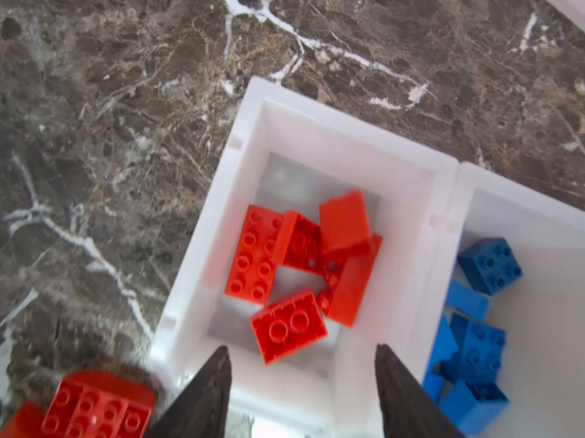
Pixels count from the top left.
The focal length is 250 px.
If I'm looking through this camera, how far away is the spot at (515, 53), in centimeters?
Approximately 22.5 centimeters.

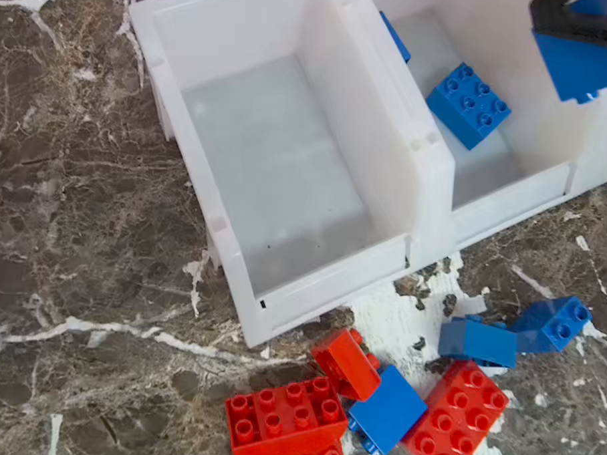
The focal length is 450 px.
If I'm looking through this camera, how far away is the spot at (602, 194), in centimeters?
Approximately 35.2 centimeters.

